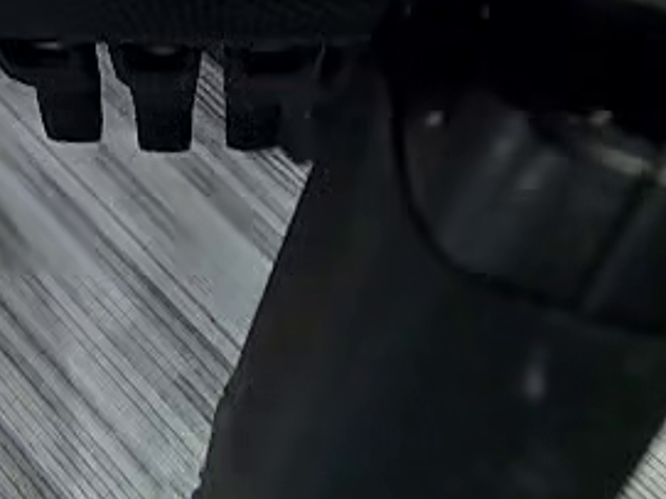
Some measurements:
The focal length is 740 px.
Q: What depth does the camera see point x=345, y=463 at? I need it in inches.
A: It's roughly 2.4 in from the lens.
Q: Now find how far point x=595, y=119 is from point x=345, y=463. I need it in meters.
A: Roughly 0.031 m.
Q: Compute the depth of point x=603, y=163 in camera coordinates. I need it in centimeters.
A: Maybe 4.7 cm.
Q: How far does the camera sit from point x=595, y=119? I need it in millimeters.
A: Somewhere near 48 mm.
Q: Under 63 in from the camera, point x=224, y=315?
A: Yes
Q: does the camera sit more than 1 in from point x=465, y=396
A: Yes
